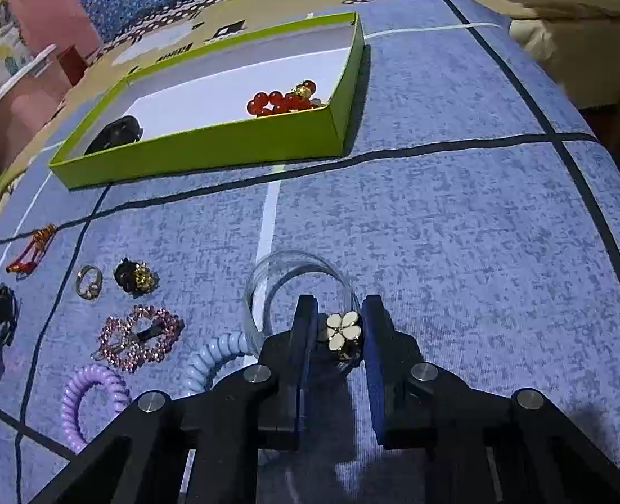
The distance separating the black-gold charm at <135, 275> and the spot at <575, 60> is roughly 65.2 centimetres.
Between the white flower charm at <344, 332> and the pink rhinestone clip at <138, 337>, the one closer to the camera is the white flower charm.
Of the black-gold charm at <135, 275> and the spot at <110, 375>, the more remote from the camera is the black-gold charm at <135, 275>.
